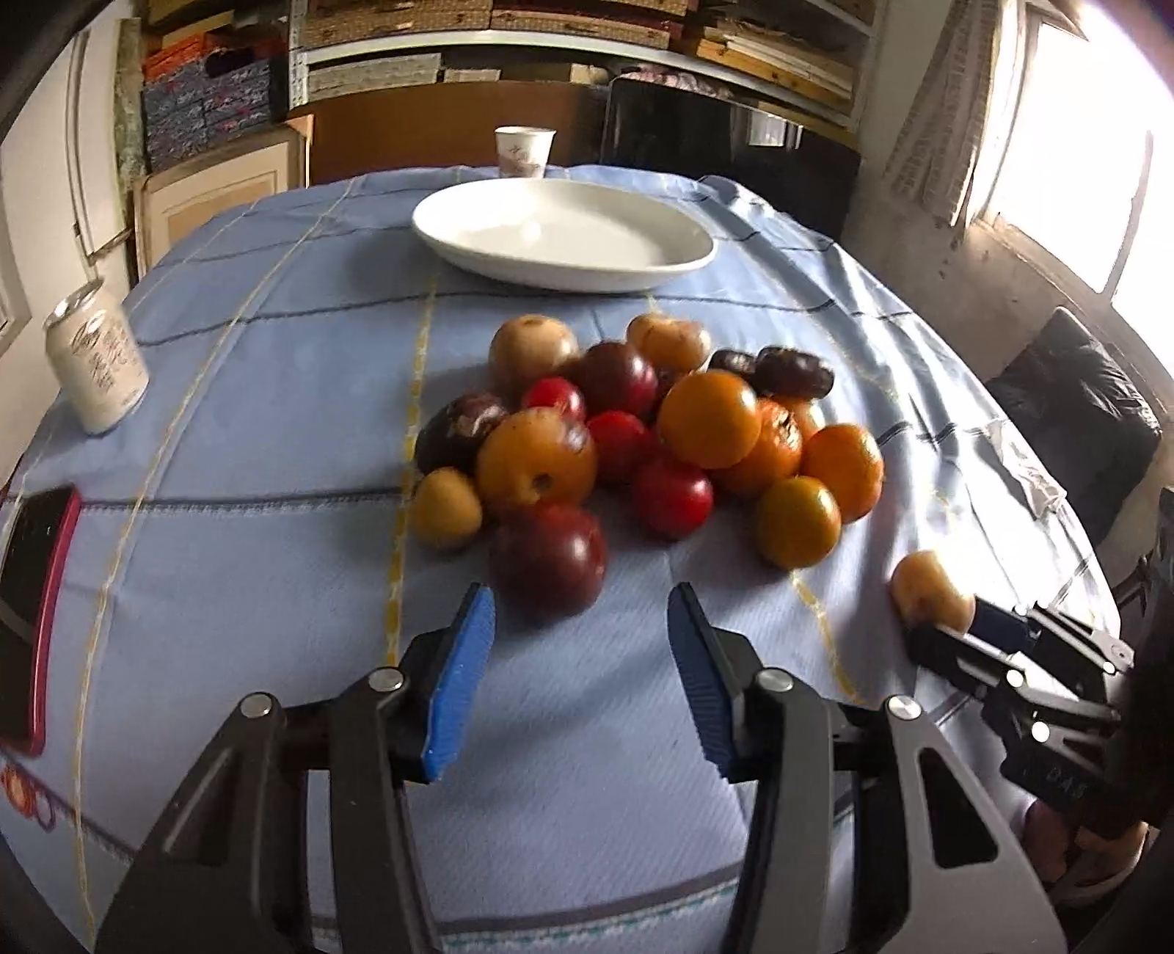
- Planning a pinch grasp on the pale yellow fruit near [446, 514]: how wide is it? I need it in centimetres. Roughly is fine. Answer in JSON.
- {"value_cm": 3}
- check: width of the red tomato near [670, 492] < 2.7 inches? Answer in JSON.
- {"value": true}
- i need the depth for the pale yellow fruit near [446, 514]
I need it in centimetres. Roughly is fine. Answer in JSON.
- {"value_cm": 15}
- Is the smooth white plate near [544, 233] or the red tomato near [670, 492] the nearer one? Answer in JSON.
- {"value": "red tomato"}
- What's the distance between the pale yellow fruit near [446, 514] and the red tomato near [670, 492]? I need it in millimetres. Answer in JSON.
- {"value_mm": 81}
